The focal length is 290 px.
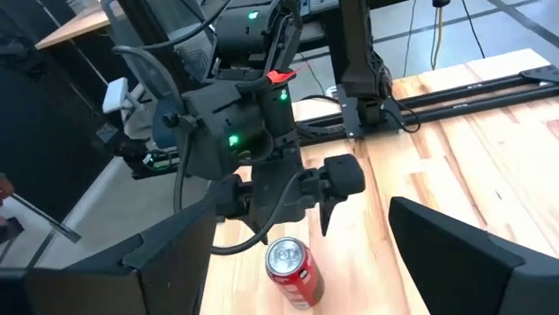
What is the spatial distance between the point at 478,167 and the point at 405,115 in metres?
0.185

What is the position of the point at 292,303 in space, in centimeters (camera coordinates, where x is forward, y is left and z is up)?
(42.5, -2.0, -21.8)

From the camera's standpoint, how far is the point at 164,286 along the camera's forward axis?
68mm

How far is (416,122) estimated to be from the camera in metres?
0.627

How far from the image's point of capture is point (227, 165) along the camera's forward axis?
24.4 cm

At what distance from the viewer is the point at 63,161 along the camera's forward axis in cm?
221.4

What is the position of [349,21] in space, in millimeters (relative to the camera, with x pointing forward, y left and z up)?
(477, -117, 226)

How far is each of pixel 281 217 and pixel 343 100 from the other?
521 mm

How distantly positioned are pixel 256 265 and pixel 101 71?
2.833 meters

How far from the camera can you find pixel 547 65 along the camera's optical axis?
0.611 m

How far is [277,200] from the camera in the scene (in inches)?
10.64

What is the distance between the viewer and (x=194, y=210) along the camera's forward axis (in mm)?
91

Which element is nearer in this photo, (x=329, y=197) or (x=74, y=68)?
(x=329, y=197)

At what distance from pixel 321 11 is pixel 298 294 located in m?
0.884

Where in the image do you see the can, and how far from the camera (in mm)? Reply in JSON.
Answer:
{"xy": [295, 268], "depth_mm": 360}

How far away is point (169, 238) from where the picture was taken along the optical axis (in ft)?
0.235

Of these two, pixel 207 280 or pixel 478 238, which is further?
pixel 207 280

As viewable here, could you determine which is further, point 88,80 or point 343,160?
point 88,80
